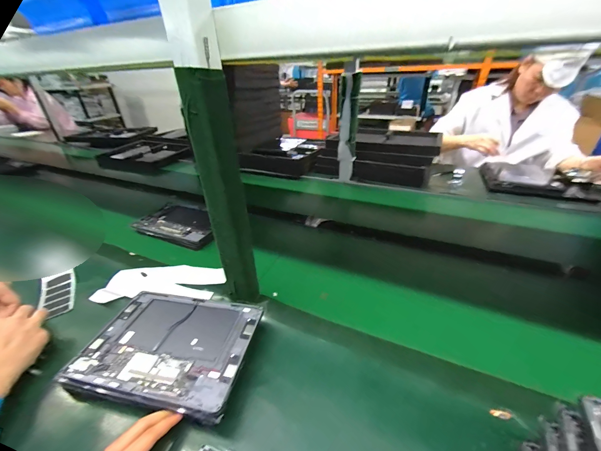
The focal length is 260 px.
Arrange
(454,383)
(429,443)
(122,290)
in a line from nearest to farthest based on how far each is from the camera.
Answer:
(429,443) → (454,383) → (122,290)

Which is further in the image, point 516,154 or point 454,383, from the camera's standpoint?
point 516,154

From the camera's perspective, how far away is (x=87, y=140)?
1.449m

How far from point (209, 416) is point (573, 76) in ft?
4.804

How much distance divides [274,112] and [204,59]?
109.4 cm

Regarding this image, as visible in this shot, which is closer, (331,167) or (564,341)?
(564,341)

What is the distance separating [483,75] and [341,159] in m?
1.916

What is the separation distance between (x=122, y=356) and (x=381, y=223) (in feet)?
3.573

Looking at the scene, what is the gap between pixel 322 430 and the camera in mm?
355

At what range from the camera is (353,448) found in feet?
1.110

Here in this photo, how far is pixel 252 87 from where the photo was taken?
1.044 meters

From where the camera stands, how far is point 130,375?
36.6 centimetres

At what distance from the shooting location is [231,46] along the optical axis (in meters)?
0.337

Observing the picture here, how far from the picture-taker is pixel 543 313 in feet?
2.574

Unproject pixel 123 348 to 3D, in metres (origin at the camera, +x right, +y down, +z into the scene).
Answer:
(-0.270, 0.187, 0.404)

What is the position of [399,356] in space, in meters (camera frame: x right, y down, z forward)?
(0.158, 0.208, 0.419)

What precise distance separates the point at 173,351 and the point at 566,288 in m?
1.018

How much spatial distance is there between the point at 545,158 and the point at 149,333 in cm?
156.3

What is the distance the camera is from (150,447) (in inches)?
11.80

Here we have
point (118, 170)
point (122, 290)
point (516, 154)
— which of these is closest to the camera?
point (122, 290)

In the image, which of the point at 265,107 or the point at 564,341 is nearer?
the point at 564,341

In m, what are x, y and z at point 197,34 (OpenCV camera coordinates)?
(-0.112, -0.209, 0.288)

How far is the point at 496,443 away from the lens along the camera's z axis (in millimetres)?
319
